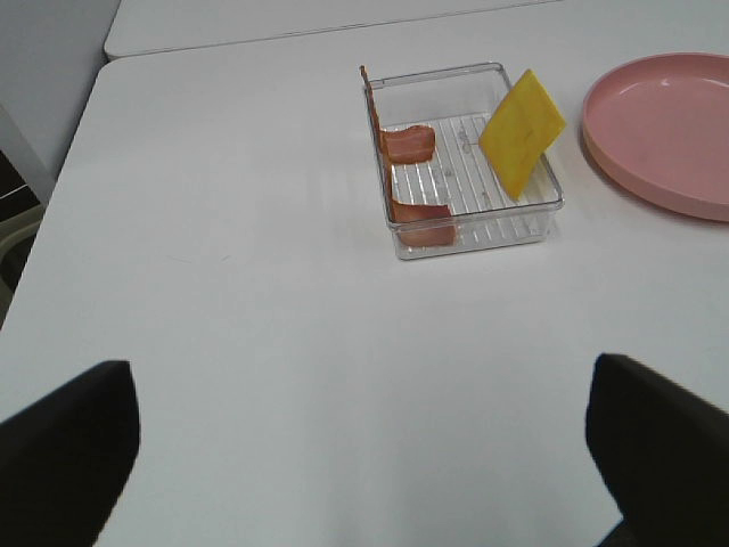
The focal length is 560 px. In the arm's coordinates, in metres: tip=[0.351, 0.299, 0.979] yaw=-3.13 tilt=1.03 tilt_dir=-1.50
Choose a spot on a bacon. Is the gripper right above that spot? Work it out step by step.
Bacon: pixel (410, 144)
Going straight down, the gripper lands: below the picture
Gap right in the picture ≈ 0.028 m
Gap up in the picture ≈ 0.361 m
Picture right, in the arm's axes = (cos(yaw), sin(yaw)) = (cos(-3.13), sin(-3.13)) = (-1.000, -0.012)
Picture up, in the arm's axes = (-sin(yaw), cos(yaw)) = (0.012, -1.000)
Move = gap right × picture right + gap up × picture up = 0.028 × (-1.000, -0.012) + 0.361 × (0.012, -1.000) = (-0.024, -0.361) m
New position = tip + move = (0.351, 0.299) + (-0.024, -0.361) = (0.327, -0.062) m
Length of the move = √((-0.024)² + (-0.361)²) = 0.362 m
Lined up (within 0.02 m)? 0.362 ≥ 0.02, so no
